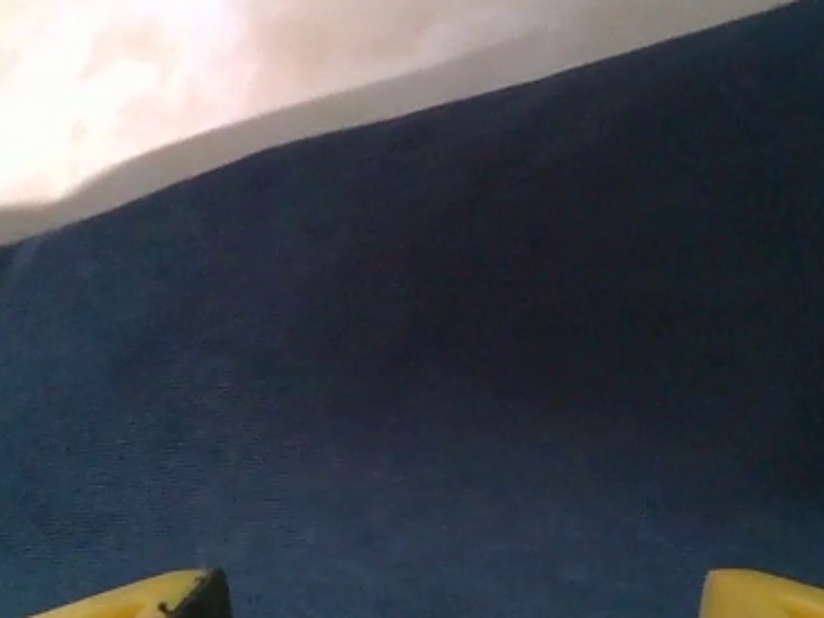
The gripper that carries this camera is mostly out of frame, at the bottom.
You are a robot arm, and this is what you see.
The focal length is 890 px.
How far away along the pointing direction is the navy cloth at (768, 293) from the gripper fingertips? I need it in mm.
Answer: 45 mm ahead.
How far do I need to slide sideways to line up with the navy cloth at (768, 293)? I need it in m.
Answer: For the navy cloth at (768, 293): 0.044 m to the right.
